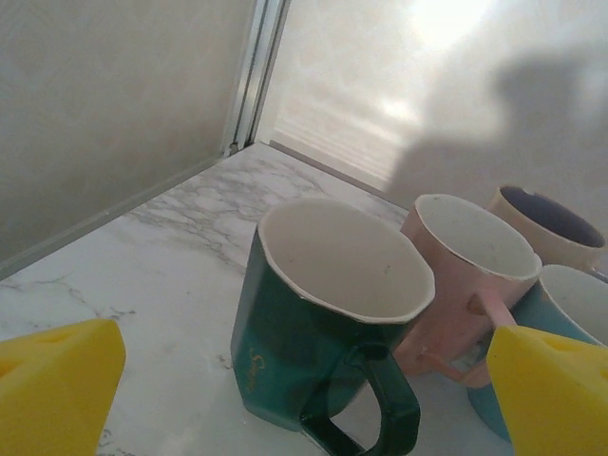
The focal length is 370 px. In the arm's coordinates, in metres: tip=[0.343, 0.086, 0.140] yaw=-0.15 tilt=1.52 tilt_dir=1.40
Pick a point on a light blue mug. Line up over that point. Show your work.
Light blue mug: pixel (570, 295)
Spot straight below the gripper: below the image
Error right in the image ≈ 0.188 m
Error up in the image ≈ 0.113 m
Image right, in the arm's axes = (cos(yaw), sin(yaw)) = (cos(-0.15), sin(-0.15)) = (0.989, -0.149)
Image up, in the arm's axes = (-sin(yaw), cos(yaw)) = (0.149, 0.989)
Move = error right × image right + error up × image up = 0.188 × (0.989, -0.149) + 0.113 × (0.149, 0.989) = (0.203, 0.084) m
New position = tip + move = (0.343, 0.086) + (0.203, 0.084) = (0.546, 0.170) m
Distance to move = √(0.203² + 0.084²) = 0.220 m
Lined up to begin with (within 0.02 m)? 0.220 ≥ 0.02, so no
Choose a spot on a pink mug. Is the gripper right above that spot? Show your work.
Pink mug: pixel (456, 275)
Spot straight below the gripper: below the image
Error right in the image ≈ 0.093 m
Error up in the image ≈ 0.092 m
Image right, in the arm's axes = (cos(yaw), sin(yaw)) = (cos(-0.15), sin(-0.15)) = (0.989, -0.149)
Image up, in the arm's axes = (-sin(yaw), cos(yaw)) = (0.149, 0.989)
Move = error right × image right + error up × image up = 0.093 × (0.989, -0.149) + 0.092 × (0.149, 0.989) = (0.106, 0.077) m
New position = tip + move = (0.343, 0.086) + (0.106, 0.077) = (0.449, 0.163) m
Distance to move = √(0.106² + 0.077²) = 0.131 m
Lined up (within 0.02 m)? 0.131 ≥ 0.02, so no
